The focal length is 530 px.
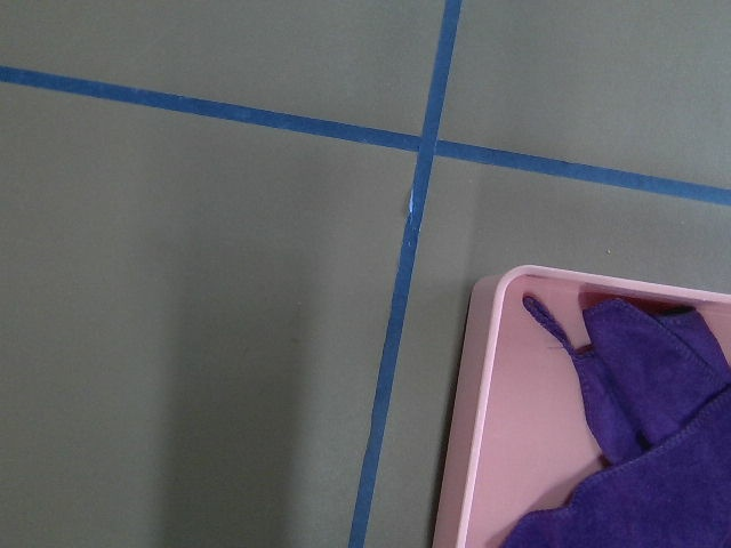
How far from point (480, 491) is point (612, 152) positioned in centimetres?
23.5

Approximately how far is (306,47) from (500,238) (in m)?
0.17

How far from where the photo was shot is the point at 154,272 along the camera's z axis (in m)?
0.34

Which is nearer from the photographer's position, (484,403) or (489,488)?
(484,403)

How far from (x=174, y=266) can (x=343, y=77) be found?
163 mm

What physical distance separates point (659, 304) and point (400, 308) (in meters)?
0.16

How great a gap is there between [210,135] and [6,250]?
15.3cm

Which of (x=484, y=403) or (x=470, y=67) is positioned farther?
(x=470, y=67)

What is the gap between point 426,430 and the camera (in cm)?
34.5

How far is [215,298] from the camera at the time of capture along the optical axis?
13.50 inches

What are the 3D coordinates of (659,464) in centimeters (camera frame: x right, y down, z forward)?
(18.4, 12.1, 33.2)

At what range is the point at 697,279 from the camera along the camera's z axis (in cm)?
34.1

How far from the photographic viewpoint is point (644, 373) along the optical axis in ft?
1.09

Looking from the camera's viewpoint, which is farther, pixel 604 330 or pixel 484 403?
pixel 604 330

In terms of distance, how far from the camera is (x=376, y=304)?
0.34 m

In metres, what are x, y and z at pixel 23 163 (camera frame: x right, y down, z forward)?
(-0.223, -0.071, 0.342)

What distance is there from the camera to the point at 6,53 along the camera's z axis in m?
0.34

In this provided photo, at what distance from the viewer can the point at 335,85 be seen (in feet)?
1.11

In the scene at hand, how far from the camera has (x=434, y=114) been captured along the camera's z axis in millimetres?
337

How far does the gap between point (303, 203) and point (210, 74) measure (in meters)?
0.10

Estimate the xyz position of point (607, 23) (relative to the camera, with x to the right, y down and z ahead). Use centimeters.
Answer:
(15.2, -15.8, 33.3)
